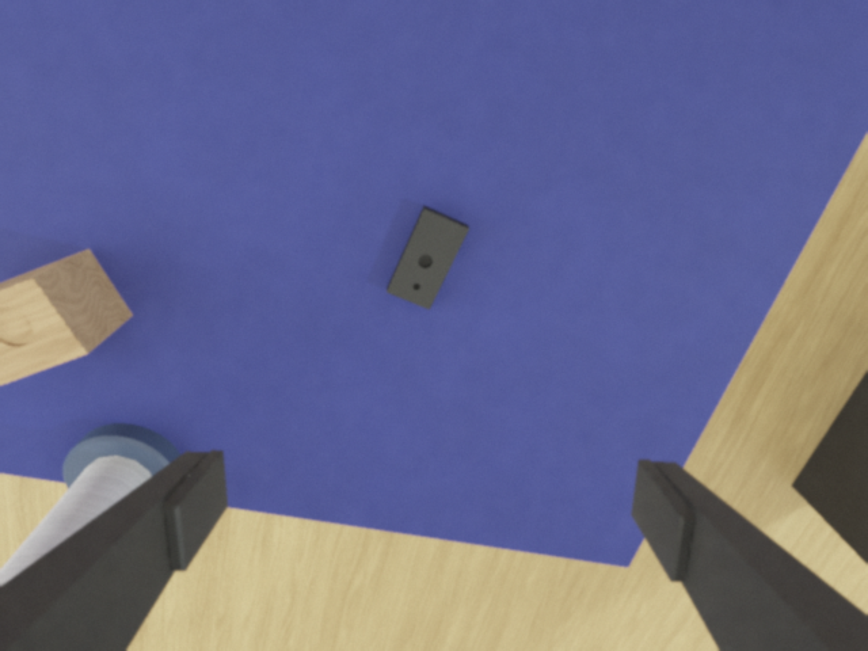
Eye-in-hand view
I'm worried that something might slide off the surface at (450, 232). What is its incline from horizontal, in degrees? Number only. 0
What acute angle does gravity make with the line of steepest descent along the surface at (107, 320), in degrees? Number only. 0
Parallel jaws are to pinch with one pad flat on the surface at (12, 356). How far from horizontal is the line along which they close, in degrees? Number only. 90
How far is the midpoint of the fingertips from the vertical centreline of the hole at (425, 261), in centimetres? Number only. 5.0
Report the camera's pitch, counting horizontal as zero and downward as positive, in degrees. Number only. 65
